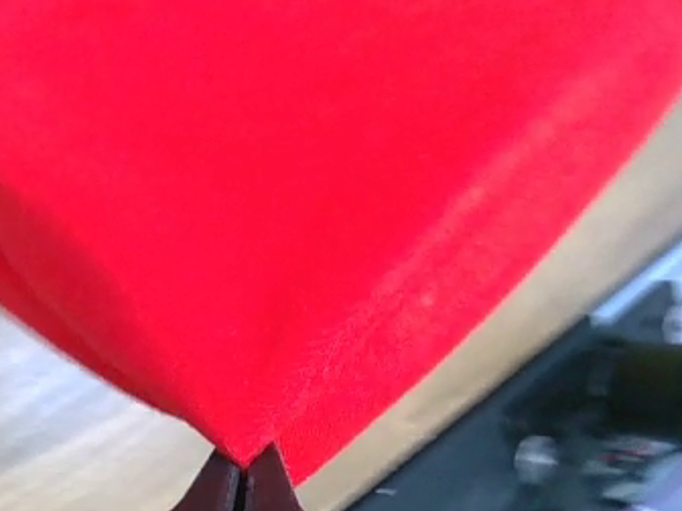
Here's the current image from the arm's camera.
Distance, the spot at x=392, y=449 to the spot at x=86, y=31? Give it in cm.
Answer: I'd say 24.5 centimeters.
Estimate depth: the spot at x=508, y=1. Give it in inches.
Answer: Maybe 10.0 inches.
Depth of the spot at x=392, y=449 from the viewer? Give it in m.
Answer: The spot at x=392, y=449 sits about 0.405 meters away.
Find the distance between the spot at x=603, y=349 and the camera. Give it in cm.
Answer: The spot at x=603, y=349 sits about 51.3 centimeters away.
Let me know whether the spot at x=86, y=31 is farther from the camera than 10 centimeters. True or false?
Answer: True
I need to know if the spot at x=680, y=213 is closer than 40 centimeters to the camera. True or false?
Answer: False
